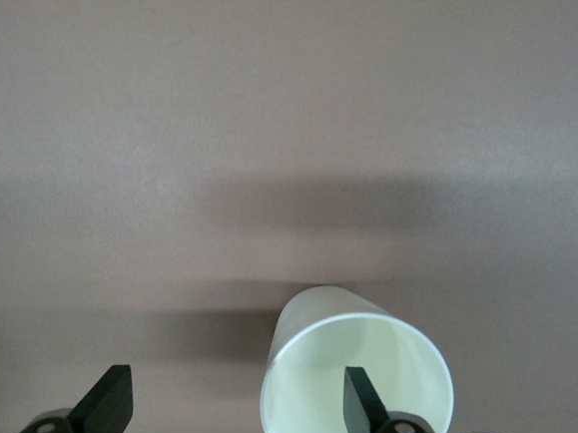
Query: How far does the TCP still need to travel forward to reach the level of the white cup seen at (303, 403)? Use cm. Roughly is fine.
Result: 4 cm.
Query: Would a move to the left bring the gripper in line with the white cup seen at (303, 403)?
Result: No.
